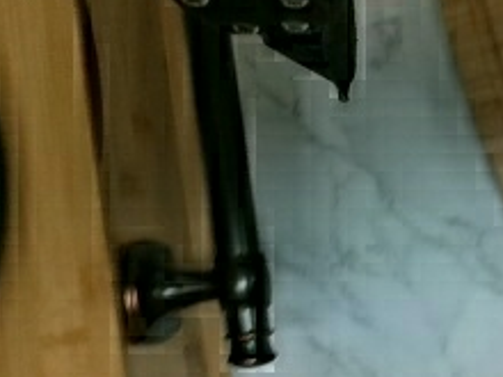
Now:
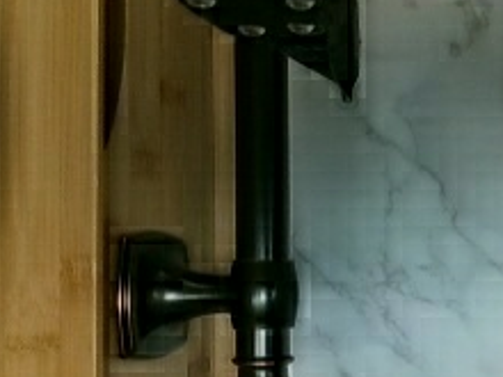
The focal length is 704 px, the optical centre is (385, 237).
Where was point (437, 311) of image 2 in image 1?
[386, 282]
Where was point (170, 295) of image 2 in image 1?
[168, 290]
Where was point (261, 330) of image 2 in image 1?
[245, 309]
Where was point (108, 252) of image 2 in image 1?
[114, 259]
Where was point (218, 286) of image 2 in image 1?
[202, 280]
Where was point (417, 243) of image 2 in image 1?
[363, 227]
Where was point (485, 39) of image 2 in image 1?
[402, 53]
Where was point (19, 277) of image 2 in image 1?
[46, 288]
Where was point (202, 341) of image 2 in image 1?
[193, 327]
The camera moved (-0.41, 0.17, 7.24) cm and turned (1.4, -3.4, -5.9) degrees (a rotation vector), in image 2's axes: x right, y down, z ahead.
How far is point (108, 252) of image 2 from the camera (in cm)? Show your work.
Match in image 1: (114, 259)
Lens distortion: small
Without the rotation = (114, 259) rotated by (-1.4, 3.4, 5.9) degrees = (159, 250)
Disparity in x = 159 - 108 = 51 px
Pixels from centre = 159 - 385 = -226 px
Depth = (focal length × move right - pixels from centre × move ahead) / disparity = (704 × (-0.41) - (-226) × 7.24) / 51 = (-288.64 - (-1636.24)) / 51 = 1347.6 / 51 = 26.4 cm
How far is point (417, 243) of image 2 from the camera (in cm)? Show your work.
Match in image 1: (363, 227)
Lens distortion: small
Without the rotation = (363, 227) rotated by (-1.4, 3.4, 5.9) degrees = (405, 244)
Disparity in x = 405 - 417 = -12 px
Pixels from centre = 405 - 385 = 20 px
Depth = (focal length × move right - pixels from centre × move ahead) / disparity = (704 × (-0.41) - 20 × 7.24) / (-12) = (-288.64 - 144.8) / (-12) = -433.44 / (-12) = 36.1 cm
